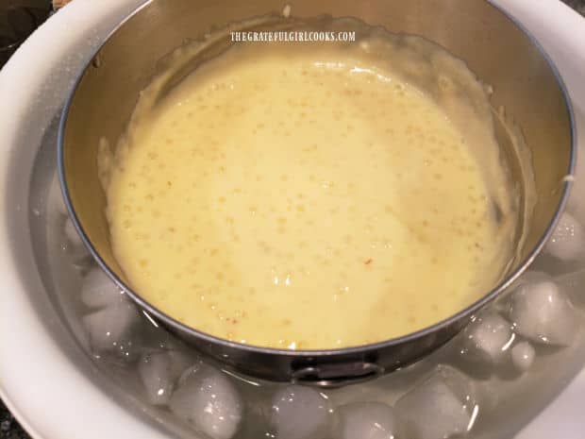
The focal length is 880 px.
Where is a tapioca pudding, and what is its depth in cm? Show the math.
Position in the image: (306, 199)
Opposite edges: (108, 188), (504, 213)
Size in the image = √((504 − 108)² + (213 − 188)²) = 397 px
Real size ≈ 17.5 cm
Distance = focal length × real size ÷ size in the image = 880 × 17.5 ÷ 397 = 38.8 cm
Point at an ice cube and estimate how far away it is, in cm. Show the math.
Position in the image: (543, 313)
Opposite edges: (514, 291), (574, 336)
Size in the image = √((574 − 514)² + (336 − 291)²) = 75 px
Real size ≈ 3.0 cm
Distance = focal length × real size ÷ size in the image = 880 × 3.0 ÷ 75 = 35.2 cm
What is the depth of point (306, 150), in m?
0.408
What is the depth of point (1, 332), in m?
0.321
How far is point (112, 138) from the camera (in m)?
0.394
